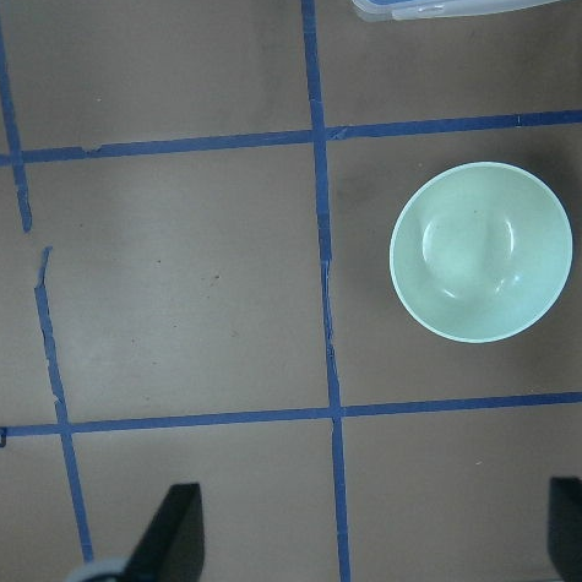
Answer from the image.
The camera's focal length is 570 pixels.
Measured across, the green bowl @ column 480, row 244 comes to 134 millimetres.
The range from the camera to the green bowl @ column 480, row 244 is 471 millimetres.
